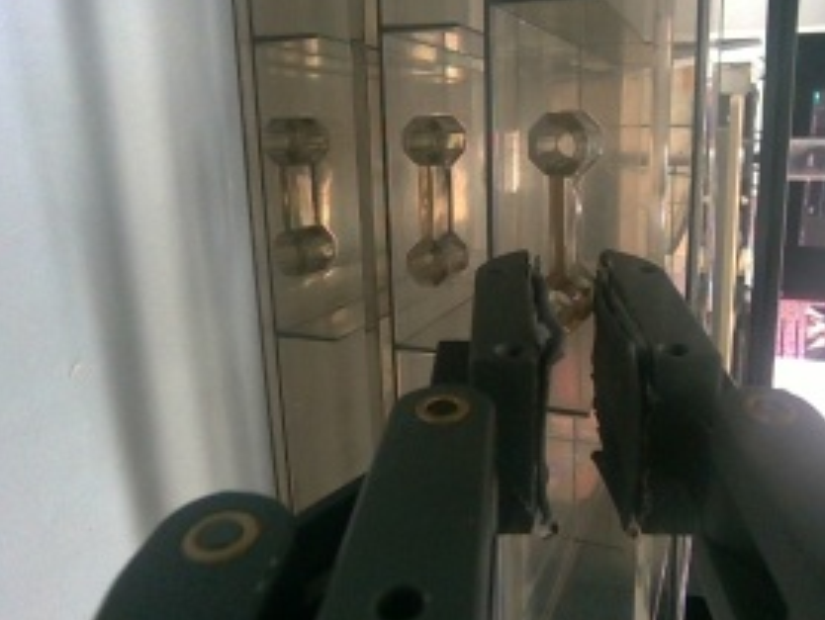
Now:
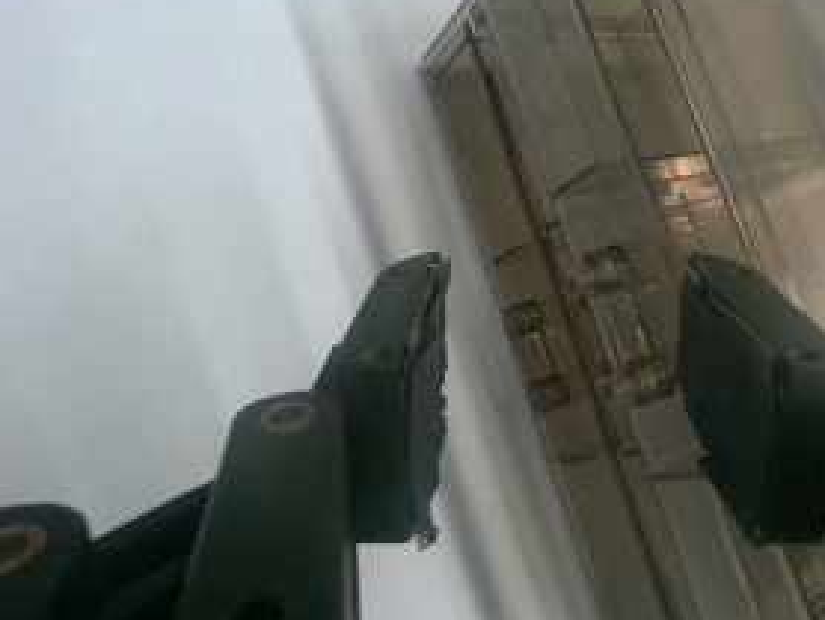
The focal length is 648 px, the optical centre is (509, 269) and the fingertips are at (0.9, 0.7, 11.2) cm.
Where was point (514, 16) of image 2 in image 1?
out of view
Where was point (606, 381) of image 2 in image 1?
[400, 253]
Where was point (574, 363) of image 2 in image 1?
[352, 215]
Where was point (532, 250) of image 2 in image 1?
[341, 51]
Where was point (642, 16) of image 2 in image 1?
out of view
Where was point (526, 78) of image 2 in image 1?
out of view
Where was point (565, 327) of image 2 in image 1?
[356, 170]
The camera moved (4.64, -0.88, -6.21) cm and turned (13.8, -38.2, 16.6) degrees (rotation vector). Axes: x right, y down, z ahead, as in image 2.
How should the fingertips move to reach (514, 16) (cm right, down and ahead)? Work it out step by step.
Same point in image 1: out of view, so can't triangulate
Estimated depth ≈ 19.0 cm
Right of the camera = (x − centre x) × depth / focal length = (514 − 509) × 19.0 / 648 = 0.1 cm
Down from the camera = (y − centre y) × depth / focal length = (16 − 269) × 19.0 / 648 = -7.4 cm
Offset = (right, down, depth) − fingertips = (0.1, -7.4, 19.0) − (0.9, 0.7, 11.2) = (-0.8, -8.1, 7.8) cm
Between the fingers? no
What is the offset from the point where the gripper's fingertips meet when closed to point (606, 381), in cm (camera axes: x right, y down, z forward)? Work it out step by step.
Same point in image 1: (400, 253)
Lens distortion: small
With the camera's turn undone = (400, 253) rotated by (-13.8, 38.2, -16.6) degrees = (888, 389)
Parallax in x = 888 − 606 = 282 px
Pixels from centre = 888 − 509 = 379 px
Depth = (focal length × move right − pixels from centre × move ahead) / parallax = (648 × 4.64 − 379 × (-6.21)) / 282 = (3006.72 − (-2353.59)) / 282 = 5360.31 / 282 = 19.0 cm
Right of the camera = (x − centre x) × depth / focal length = (606 − 509) × 19.0 / 648 = 2.8 cm
Down from the camera = (y − centre y) × depth / focal length = (381 − 269) × 19.0 / 648 = 3.3 cm
Offset = (right, down, depth) − fingertips = (2.8, 3.3, 19.0) − (0.9, 0.7, 11.2) = (1.9, 2.6, 7.8) cm
Between the fingers? no
